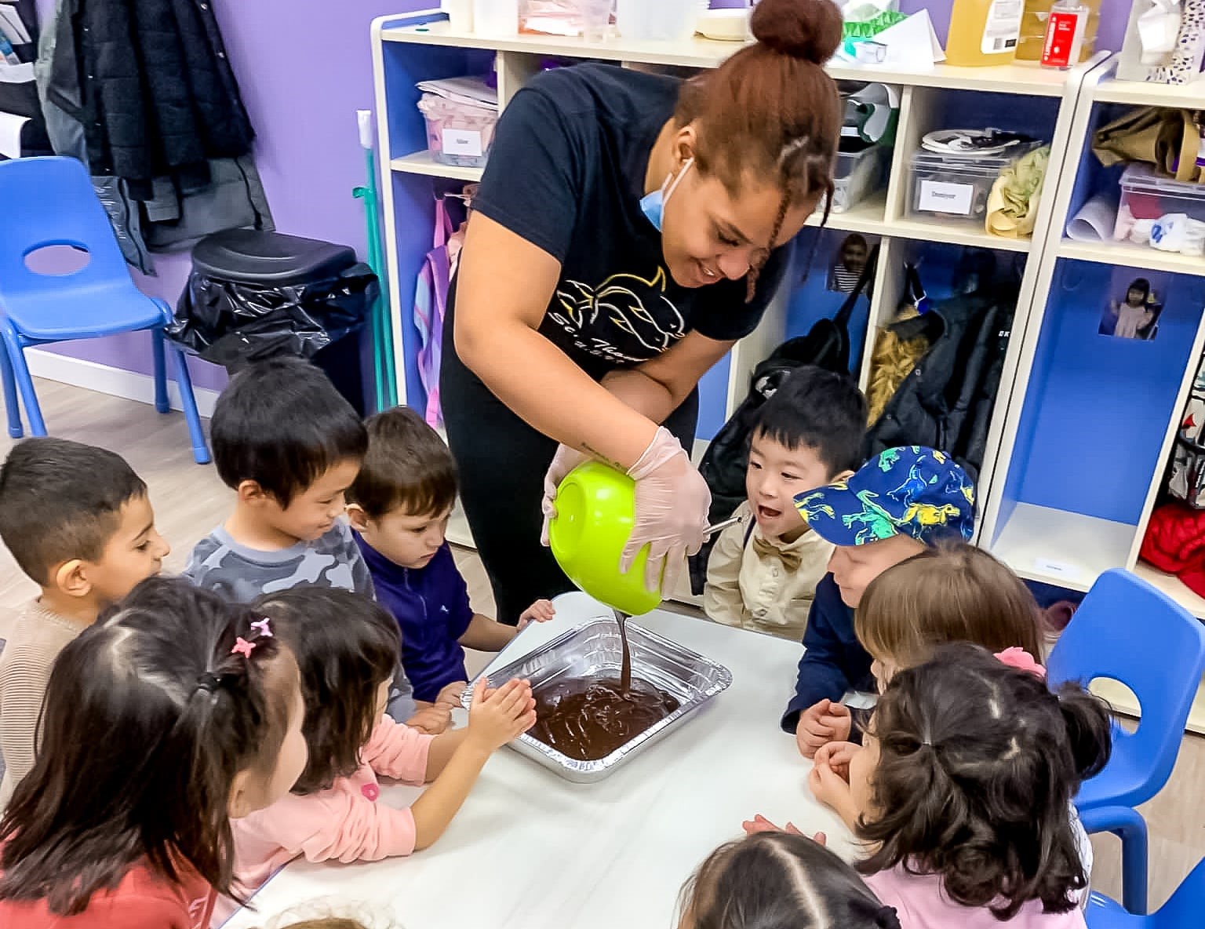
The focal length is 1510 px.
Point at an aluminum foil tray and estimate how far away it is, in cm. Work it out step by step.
Position in the image: (607, 659)
Endpoints: (465, 708), (723, 666)
Apparent size = √((723 − 465)² + (708 − 666)²) = 261 px
Physical size ≈ 32.2 cm
Depth = focal length × physical size ÷ apparent size = 1510 × 32.2 ÷ 261 = 186.3 cm
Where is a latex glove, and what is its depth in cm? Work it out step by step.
Position in the image: (667, 511)
Endpoints: (663, 593), (669, 431)
Apparent size = √((669 − 663)² + (593 − 431)²) = 162 px
Physical size ≈ 18.3 cm
Depth = focal length × physical size ÷ apparent size = 1510 × 18.3 ÷ 162 = 170.6 cm
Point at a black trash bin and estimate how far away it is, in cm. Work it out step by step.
Position in the image: (276, 304)
Endpoints: (187, 287), (363, 323)
Apparent size = √((363 − 187)² + (323 − 287)²) = 180 px
Physical size ≈ 38.5 cm
Depth = focal length × physical size ÷ apparent size = 1510 × 38.5 ÷ 180 = 323.0 cm
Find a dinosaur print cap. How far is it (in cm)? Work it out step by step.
Position in the image: (894, 500)
Endpoints: (799, 512), (973, 490)
Apparent size = √((973 − 799)² + (512 − 490)²) = 175 px
Physical size ≈ 22.3 cm
Depth = focal length × physical size ÷ apparent size = 1510 × 22.3 ÷ 175 = 192.4 cm
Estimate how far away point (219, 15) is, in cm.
332.4
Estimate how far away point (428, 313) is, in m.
3.088
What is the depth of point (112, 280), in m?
3.564
